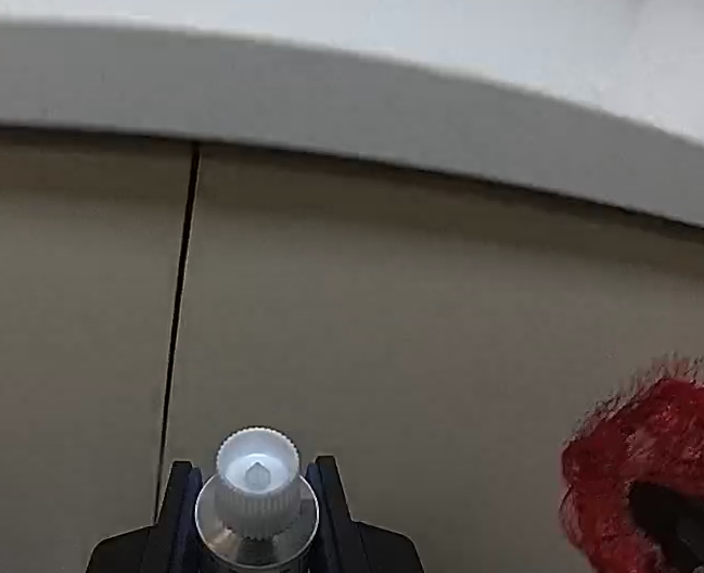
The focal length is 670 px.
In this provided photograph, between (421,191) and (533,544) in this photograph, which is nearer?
(421,191)

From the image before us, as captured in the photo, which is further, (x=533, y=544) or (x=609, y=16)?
(x=533, y=544)

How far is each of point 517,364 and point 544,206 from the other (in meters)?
0.111

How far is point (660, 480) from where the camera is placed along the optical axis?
16.8 centimetres

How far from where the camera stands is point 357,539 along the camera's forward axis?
3.63 inches

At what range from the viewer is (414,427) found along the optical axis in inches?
15.15

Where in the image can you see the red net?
[679, 472]

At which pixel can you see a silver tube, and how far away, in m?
(256, 570), 0.095 m

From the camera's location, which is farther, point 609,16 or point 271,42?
point 609,16

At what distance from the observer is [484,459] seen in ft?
1.402

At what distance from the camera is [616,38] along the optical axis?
0.270 m

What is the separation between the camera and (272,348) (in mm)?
316

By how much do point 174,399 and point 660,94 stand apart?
27.6 cm

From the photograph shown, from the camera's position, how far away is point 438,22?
0.714ft

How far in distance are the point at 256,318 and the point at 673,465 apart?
19.0 cm

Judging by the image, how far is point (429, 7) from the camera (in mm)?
226

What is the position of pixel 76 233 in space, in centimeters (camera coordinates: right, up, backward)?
(-10.7, 2.2, -24.6)

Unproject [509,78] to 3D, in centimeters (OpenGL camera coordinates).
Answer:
(5.1, 6.6, -20.2)

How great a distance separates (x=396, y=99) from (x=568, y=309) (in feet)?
0.535
